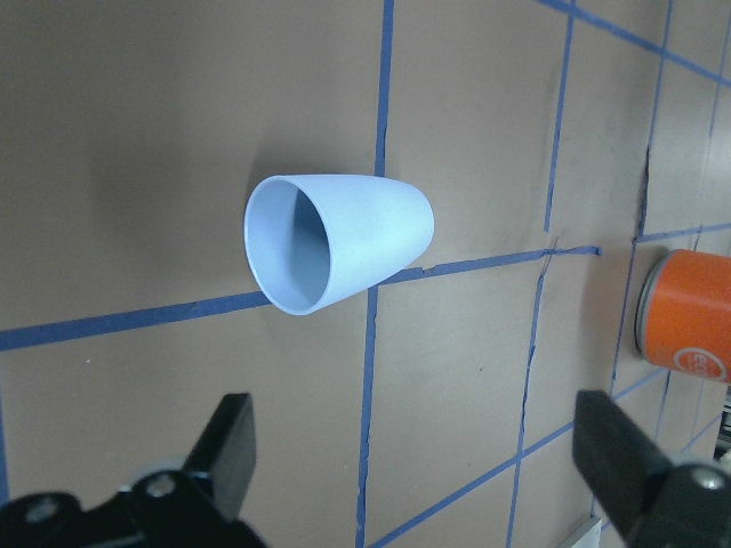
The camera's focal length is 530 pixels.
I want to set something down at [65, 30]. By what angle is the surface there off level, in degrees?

0

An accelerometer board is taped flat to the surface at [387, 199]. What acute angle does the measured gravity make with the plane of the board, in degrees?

54

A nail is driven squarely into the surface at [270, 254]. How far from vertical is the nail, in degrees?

11

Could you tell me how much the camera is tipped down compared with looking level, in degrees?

48

